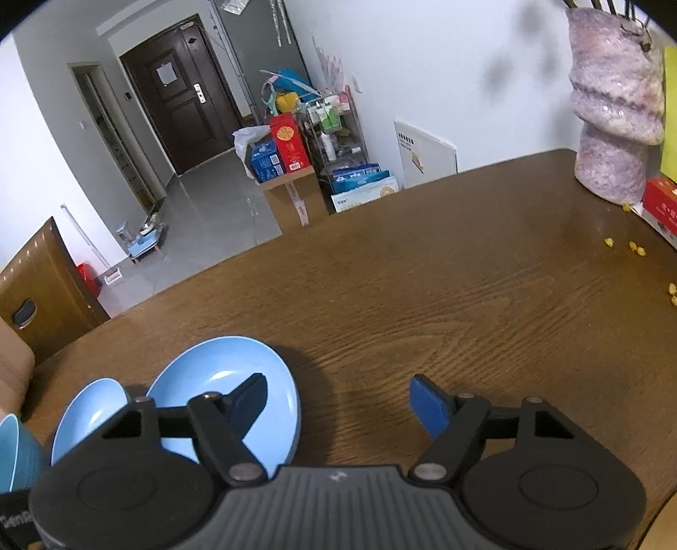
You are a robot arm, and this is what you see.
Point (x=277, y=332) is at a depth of 275 mm.
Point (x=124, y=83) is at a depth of 2552 mm.
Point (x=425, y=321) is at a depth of 241 mm.
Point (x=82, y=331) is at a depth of 509 mm.
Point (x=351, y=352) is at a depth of 240 mm.
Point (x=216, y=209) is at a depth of 2495 mm.
